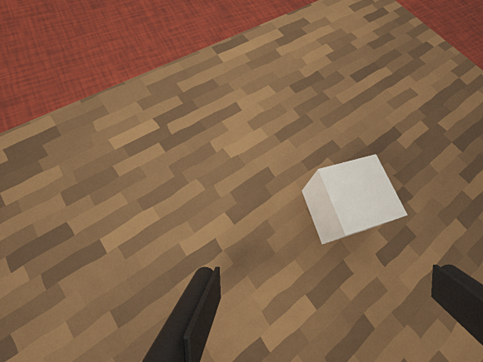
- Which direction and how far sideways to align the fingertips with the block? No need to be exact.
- right by 13 mm
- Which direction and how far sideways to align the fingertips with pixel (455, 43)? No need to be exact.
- right by 134 mm
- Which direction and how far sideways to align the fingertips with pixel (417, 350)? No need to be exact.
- right by 47 mm
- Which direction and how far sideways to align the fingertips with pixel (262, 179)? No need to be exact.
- left by 28 mm
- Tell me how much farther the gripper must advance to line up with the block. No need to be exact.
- 8 mm
